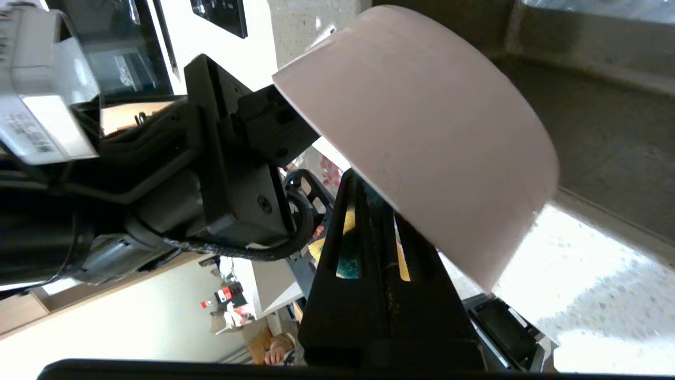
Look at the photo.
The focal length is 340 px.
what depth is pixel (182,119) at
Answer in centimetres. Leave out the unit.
16.6

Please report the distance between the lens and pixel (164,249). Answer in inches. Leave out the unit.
7.8

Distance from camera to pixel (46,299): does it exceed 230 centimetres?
Yes

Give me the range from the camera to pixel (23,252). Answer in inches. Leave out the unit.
6.1

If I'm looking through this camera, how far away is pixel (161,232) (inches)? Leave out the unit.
7.3

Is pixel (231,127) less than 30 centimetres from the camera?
Yes

